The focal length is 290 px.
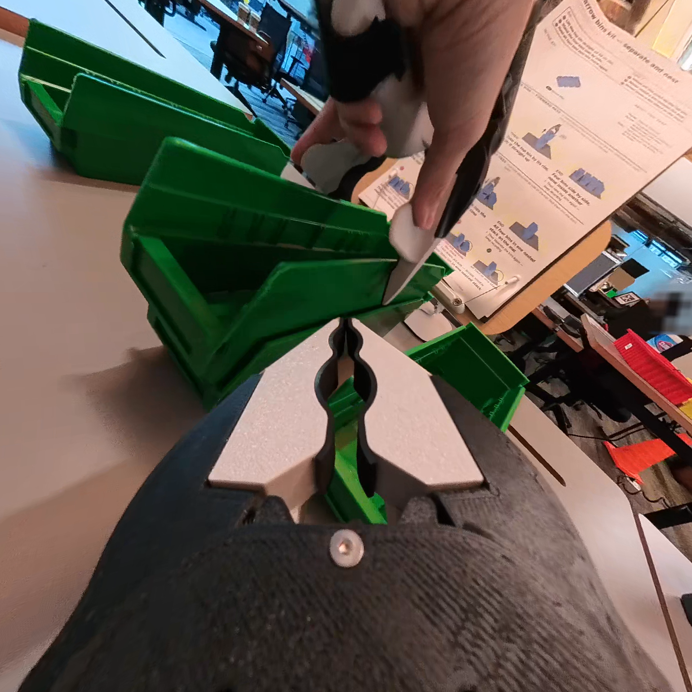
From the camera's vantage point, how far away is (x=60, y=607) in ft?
0.444

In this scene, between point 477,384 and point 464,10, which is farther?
point 477,384

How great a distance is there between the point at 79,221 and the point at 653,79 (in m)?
0.751

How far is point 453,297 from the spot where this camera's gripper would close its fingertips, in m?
0.316

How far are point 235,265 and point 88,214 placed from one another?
20.5cm

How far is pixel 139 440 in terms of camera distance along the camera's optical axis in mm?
194

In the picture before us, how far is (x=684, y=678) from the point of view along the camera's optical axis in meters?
0.325

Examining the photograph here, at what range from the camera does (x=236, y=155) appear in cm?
41.5

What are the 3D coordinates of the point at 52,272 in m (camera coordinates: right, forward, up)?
(-0.240, 0.237, 0.060)

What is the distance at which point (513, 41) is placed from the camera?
4.86 inches

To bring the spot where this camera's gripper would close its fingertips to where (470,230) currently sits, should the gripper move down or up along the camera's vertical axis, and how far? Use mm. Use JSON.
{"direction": "up", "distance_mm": 160}

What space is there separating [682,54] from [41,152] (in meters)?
4.938

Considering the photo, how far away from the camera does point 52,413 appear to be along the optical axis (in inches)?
7.06

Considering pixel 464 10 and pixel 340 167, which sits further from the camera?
pixel 340 167

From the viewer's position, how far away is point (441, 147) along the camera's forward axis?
163mm

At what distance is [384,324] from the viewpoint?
1.045ft

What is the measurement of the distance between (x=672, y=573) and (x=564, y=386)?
3065mm

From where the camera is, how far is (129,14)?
800 millimetres

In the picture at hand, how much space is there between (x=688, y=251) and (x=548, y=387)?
13.667 ft

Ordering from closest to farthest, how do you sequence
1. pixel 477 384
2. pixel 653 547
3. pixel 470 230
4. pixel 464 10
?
pixel 464 10 < pixel 477 384 < pixel 470 230 < pixel 653 547

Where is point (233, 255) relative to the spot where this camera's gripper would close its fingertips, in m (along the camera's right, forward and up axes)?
(-0.084, 0.064, 0.053)

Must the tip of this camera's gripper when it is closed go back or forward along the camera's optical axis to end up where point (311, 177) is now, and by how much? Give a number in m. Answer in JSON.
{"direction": "forward", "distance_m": 0.071}

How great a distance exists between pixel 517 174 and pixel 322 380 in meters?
0.495

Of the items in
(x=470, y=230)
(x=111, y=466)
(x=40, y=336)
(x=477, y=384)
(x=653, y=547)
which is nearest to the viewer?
(x=111, y=466)

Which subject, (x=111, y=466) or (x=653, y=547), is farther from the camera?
(x=653, y=547)

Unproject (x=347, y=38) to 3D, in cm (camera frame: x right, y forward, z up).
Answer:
(0.1, 11.8, 12.5)

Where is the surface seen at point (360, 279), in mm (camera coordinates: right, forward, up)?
(10, 198, 45)
